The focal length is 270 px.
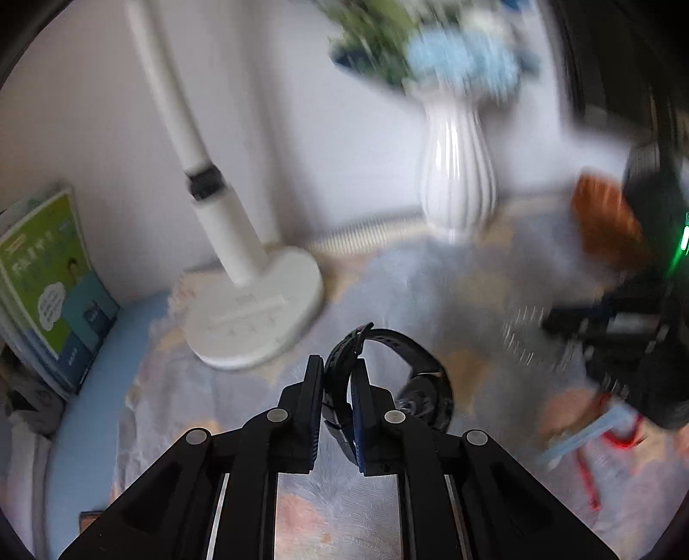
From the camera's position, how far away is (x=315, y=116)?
254 mm

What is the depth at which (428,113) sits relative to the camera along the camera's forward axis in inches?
7.72

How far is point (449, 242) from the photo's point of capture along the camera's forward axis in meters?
0.27

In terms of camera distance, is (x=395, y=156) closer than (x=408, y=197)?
Yes

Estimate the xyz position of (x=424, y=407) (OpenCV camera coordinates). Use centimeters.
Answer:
(4.2, 5.6, 11.8)

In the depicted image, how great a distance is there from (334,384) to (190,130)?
0.23 m

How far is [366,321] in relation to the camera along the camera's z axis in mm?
218

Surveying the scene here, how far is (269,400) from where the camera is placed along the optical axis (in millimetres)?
181

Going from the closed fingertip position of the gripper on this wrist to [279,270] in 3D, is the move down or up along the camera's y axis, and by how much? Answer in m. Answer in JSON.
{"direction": "up", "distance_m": 0.060}

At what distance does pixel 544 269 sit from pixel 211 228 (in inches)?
13.00

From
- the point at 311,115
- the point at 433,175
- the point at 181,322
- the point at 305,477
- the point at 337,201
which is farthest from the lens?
the point at 337,201

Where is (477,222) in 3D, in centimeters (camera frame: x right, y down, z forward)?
(14.5, -7.5, 24.4)

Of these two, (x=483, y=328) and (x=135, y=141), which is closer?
(x=483, y=328)

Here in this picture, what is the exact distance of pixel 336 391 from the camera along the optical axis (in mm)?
111

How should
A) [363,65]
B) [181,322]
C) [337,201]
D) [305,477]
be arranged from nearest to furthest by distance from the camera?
[305,477] < [363,65] < [181,322] < [337,201]

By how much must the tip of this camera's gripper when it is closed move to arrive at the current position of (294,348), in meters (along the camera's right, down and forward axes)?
(-0.036, 0.010, 0.084)

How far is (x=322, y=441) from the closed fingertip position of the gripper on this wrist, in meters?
0.06

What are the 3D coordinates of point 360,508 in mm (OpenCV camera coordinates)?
(12, 119, 112)

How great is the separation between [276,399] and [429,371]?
113 mm

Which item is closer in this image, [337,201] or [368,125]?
[368,125]

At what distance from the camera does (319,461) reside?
0.14 metres

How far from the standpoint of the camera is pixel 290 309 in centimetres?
22.9

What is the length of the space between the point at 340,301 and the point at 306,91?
236 mm

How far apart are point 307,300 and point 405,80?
0.701 ft

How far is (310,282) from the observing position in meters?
0.25

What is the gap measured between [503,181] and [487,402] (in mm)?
329

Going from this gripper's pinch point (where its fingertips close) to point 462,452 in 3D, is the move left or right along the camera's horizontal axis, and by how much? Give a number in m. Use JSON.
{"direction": "right", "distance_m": 0.036}
